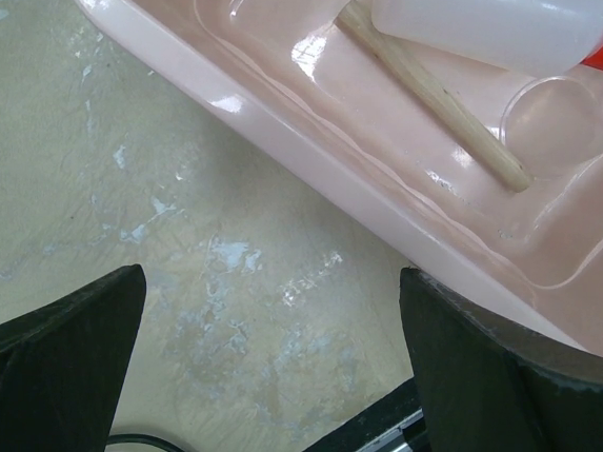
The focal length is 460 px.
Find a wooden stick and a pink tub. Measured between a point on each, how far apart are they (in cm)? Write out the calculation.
Wooden stick: at (481, 143), depth ≈ 27.0 cm
Pink tub: at (593, 256), depth ≈ 25.8 cm
Gap across the image ≈ 8.9 cm
Depth gap = 27.0 - 25.8 = 1.2 cm
Straight-line distance = √(gap across the image² + depth gap²) = √(8.9² + 1.2²) = 9.0 cm
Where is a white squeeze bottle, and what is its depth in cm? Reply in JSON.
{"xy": [518, 6], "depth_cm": 20.9}
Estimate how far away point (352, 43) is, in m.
0.258
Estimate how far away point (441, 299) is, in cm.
10.9
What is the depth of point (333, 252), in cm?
29.2
